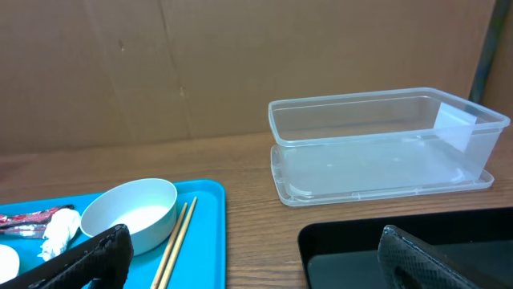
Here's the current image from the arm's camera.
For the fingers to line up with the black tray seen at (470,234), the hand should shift 248 millimeters to the right.
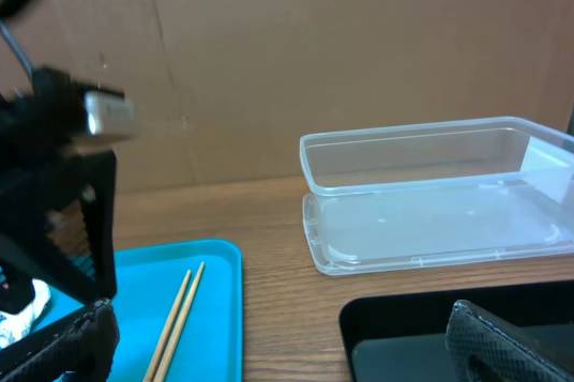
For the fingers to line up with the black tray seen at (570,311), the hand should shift 248 millimeters to the right.
